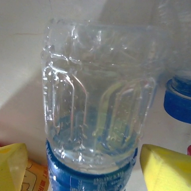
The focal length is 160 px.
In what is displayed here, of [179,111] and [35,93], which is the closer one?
[179,111]

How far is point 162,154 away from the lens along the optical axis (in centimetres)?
8.1

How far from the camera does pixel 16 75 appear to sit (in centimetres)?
12.3

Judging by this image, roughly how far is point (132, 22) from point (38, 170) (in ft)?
0.514

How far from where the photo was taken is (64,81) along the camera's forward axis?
0.119 metres

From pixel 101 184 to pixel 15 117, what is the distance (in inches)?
4.02

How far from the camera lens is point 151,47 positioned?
4.42 inches

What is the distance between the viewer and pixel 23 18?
0.337 feet

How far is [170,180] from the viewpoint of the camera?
67 mm

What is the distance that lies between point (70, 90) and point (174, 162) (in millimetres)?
79

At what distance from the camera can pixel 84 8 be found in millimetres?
101

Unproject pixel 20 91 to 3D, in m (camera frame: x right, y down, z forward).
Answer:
(-0.065, -0.003, 0.130)

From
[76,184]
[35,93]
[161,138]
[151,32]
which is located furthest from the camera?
[161,138]

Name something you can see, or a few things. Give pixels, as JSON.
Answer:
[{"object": "blue-labelled bottle", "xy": [94, 107]}]

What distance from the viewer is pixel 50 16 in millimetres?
102

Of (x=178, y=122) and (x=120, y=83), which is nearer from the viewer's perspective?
(x=120, y=83)

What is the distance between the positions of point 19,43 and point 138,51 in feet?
0.285

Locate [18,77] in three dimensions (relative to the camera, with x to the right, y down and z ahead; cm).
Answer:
(-6.3, -1.5, 12.4)
